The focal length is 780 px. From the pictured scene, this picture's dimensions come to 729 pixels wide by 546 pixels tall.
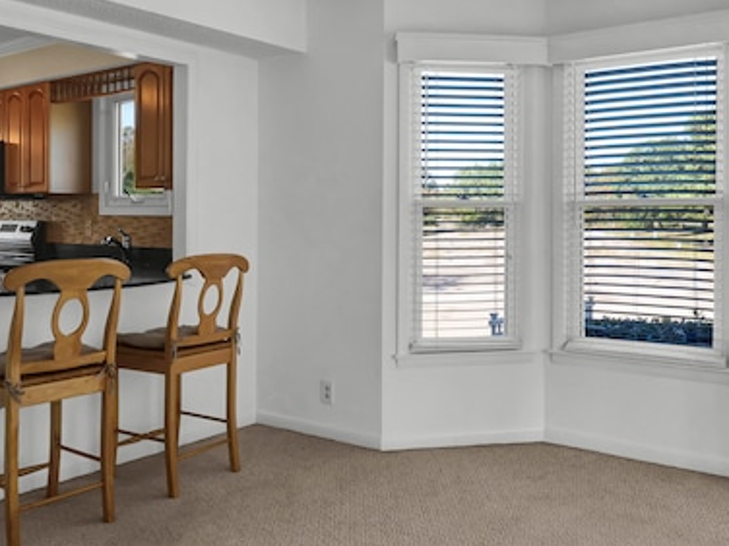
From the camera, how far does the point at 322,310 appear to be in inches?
174

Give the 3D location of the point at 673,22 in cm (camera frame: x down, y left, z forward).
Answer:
(-122, -151, 361)

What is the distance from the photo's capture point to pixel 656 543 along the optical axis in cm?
295

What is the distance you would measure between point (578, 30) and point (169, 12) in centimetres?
208

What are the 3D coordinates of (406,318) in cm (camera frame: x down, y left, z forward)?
(24, -23, 418)

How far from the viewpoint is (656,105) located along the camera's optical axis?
3783 millimetres

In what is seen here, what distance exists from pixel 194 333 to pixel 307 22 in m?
1.89

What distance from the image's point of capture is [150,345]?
3608 millimetres

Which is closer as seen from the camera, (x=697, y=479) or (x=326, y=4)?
(x=697, y=479)

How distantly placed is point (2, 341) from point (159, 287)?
879 millimetres

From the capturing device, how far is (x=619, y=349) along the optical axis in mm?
3972

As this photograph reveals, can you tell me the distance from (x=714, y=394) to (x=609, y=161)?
4.16 feet

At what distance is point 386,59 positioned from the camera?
4076 mm

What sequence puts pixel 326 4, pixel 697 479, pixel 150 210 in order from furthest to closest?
pixel 150 210, pixel 326 4, pixel 697 479

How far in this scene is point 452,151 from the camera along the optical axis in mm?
4144

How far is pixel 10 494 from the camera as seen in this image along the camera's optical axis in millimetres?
2939

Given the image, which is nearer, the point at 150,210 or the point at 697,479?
the point at 697,479

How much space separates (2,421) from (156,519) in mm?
852

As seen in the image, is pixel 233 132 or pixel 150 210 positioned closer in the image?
pixel 233 132

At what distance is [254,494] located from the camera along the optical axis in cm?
356

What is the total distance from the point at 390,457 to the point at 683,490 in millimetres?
1426

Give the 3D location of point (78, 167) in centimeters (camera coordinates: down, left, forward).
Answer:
(-77, 204, 573)

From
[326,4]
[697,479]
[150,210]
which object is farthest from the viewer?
[150,210]
